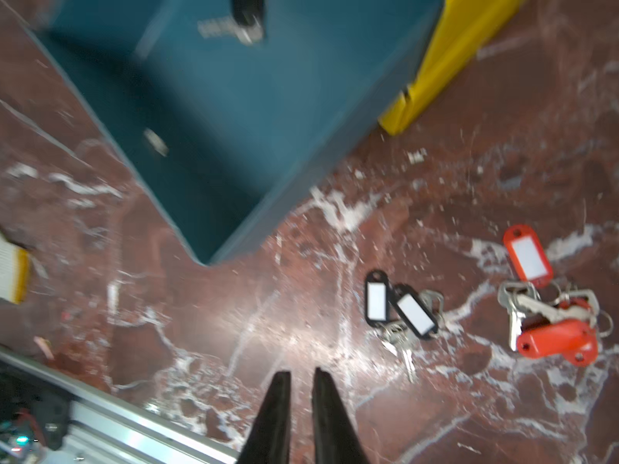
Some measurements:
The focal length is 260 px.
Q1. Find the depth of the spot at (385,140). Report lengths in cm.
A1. 24.1 centimetres.

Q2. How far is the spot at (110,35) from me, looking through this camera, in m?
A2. 0.185 metres.

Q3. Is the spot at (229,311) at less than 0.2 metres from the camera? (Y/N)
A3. N.

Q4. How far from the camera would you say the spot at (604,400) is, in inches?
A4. 8.3 inches.

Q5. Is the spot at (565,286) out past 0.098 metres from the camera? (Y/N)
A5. Y.

